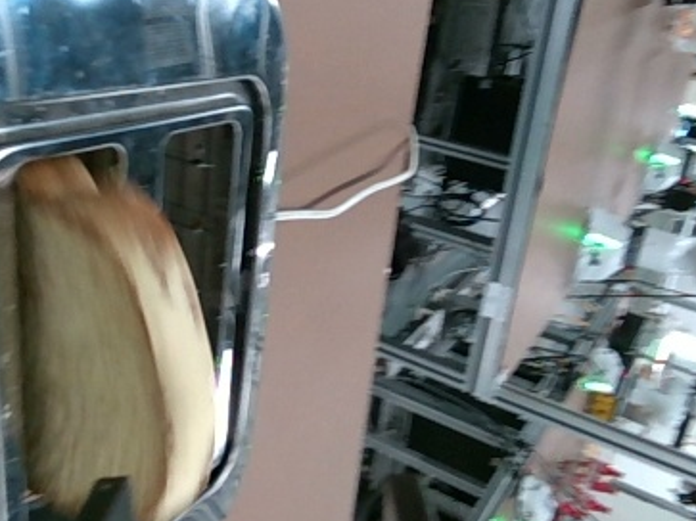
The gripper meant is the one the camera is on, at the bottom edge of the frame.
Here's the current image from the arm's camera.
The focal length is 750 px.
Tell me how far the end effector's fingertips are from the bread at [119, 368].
5.6cm
